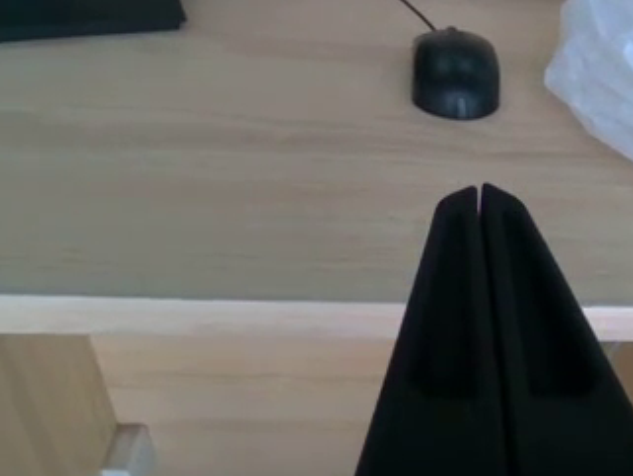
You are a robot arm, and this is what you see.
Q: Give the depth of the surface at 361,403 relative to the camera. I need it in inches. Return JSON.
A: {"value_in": 42.0}
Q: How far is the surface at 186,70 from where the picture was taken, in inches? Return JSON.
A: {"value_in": 16.2}
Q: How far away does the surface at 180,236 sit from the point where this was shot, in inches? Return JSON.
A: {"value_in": 10.7}
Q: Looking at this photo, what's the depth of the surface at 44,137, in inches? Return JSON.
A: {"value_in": 13.5}
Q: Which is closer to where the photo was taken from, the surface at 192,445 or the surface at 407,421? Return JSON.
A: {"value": "surface at 407,421"}
